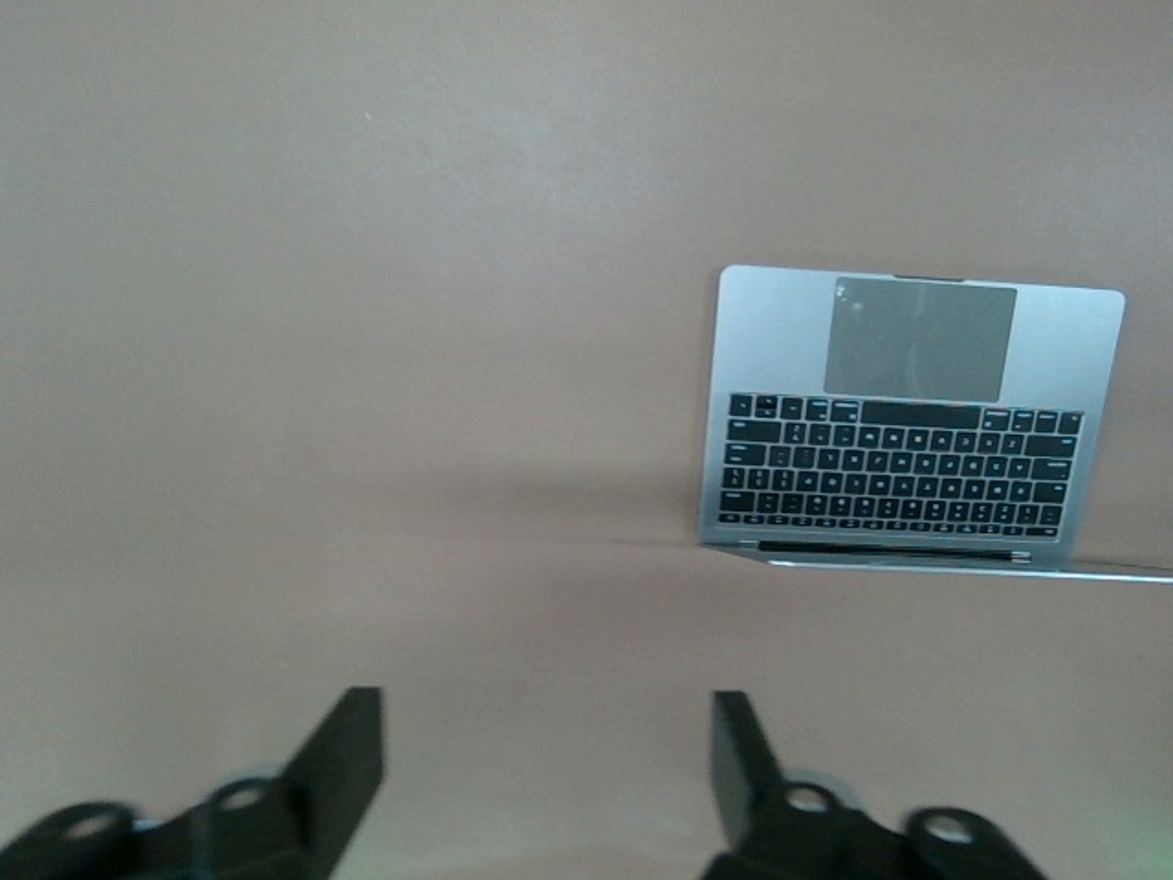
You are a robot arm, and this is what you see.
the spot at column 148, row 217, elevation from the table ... 0 millimeters.
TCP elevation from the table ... 375 millimeters.
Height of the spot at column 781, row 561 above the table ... 17 millimeters.
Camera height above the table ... 523 millimeters.
